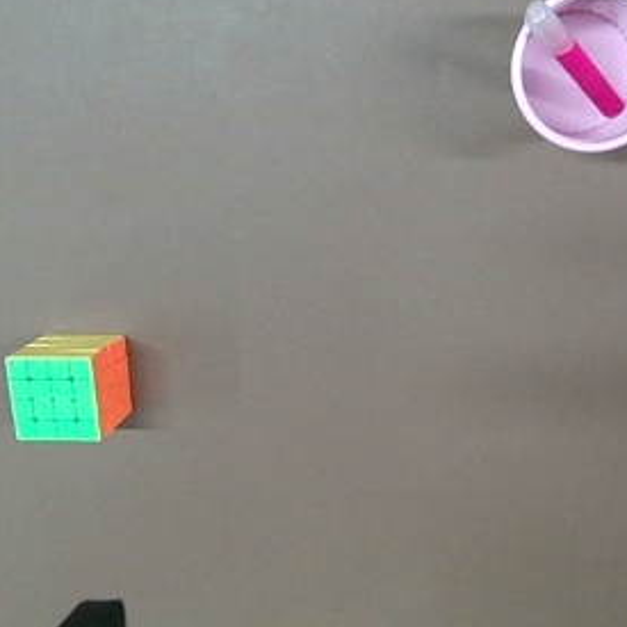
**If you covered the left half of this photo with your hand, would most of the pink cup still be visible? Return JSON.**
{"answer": "yes"}

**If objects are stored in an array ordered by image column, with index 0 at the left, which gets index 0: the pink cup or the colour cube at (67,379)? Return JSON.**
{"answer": "the colour cube"}

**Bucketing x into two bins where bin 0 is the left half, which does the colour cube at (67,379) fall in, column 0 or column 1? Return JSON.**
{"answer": "column 0"}

